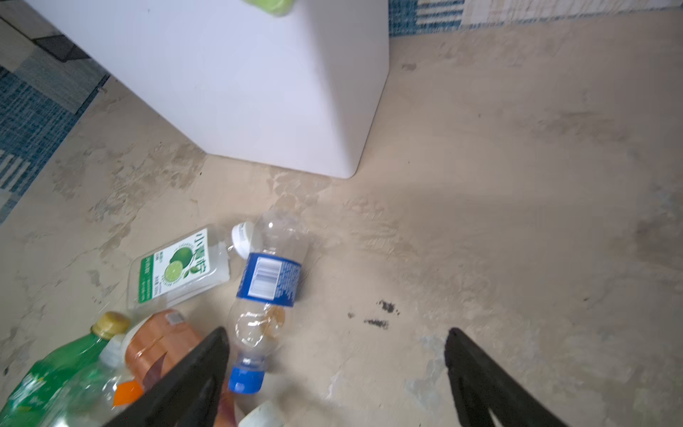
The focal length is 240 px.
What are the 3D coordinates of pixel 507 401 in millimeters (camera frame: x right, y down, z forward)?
(45, 47, 63)

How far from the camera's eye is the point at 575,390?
7.40 inches

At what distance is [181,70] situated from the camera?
21.8 centimetres

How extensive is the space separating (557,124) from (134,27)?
42.2 cm

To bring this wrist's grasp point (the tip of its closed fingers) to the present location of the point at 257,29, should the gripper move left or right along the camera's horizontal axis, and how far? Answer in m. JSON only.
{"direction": "left", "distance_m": 0.051}

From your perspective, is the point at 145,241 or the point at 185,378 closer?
the point at 185,378

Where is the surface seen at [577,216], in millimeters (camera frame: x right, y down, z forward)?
(233, 5, 234)

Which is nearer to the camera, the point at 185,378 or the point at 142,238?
the point at 185,378

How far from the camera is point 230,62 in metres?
0.19

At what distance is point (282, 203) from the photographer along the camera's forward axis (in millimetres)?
324

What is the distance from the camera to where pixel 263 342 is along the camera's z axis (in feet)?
0.71

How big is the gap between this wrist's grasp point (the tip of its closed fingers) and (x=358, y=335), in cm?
16.1

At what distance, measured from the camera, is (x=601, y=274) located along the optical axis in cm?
21.2

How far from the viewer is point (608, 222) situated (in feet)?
0.74

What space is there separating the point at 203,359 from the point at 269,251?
0.20 m

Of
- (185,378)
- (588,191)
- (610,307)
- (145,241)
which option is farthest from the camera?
(145,241)

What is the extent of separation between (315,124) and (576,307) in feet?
0.90

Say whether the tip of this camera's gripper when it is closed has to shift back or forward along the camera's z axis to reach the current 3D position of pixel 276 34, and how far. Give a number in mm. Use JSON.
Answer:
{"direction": "forward", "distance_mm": 58}

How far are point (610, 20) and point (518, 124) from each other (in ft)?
0.63

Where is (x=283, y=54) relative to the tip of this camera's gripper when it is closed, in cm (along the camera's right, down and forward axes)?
(-3.6, -15.1, 7.1)

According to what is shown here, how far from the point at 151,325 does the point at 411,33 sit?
0.52 metres

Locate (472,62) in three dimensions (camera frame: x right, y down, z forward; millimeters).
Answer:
(189, -195, 337)

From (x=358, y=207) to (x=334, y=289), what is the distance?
94 millimetres

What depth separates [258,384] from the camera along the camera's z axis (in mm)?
217

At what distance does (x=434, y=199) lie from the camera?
10.81 inches

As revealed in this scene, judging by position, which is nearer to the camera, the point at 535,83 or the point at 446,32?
the point at 535,83

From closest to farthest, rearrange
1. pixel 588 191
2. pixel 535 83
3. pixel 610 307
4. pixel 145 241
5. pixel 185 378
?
1. pixel 185 378
2. pixel 610 307
3. pixel 588 191
4. pixel 535 83
5. pixel 145 241
